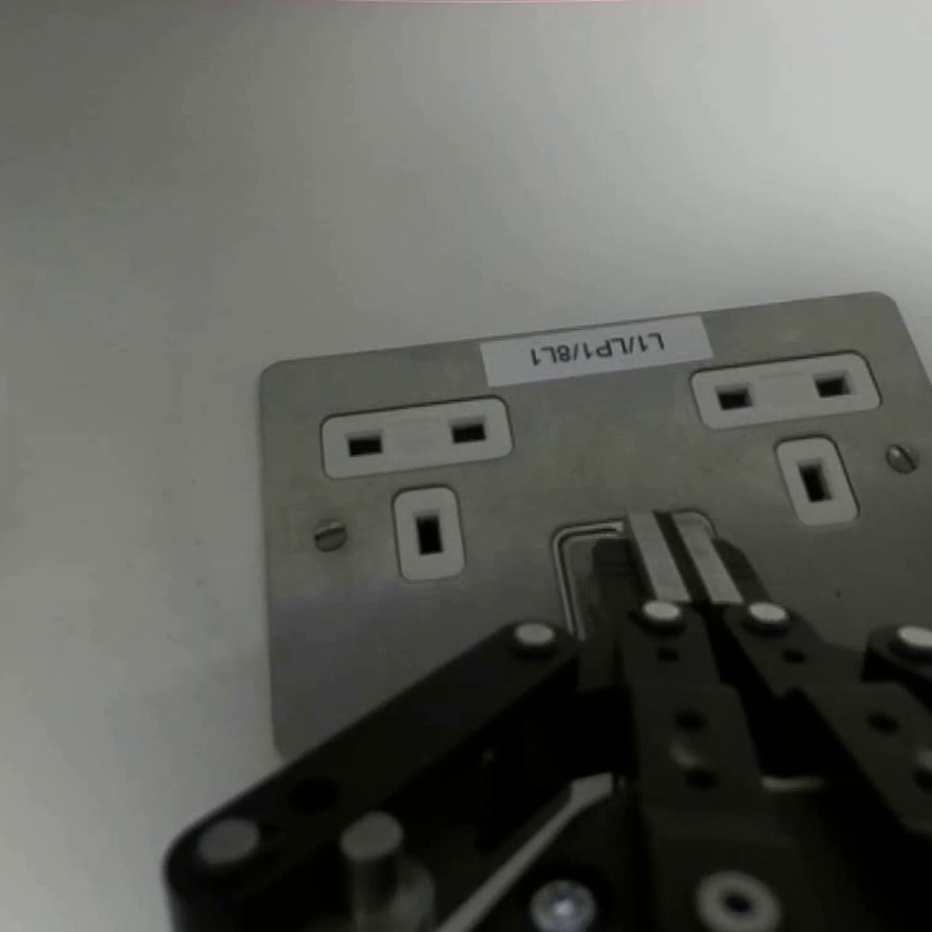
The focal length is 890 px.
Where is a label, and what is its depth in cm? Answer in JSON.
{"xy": [594, 352], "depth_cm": 20.0}
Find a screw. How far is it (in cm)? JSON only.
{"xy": [330, 533], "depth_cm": 18.0}
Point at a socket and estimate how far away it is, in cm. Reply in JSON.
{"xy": [607, 456], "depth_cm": 18.8}
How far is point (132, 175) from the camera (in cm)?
22.3
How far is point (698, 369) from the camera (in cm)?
19.8
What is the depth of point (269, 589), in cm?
17.5
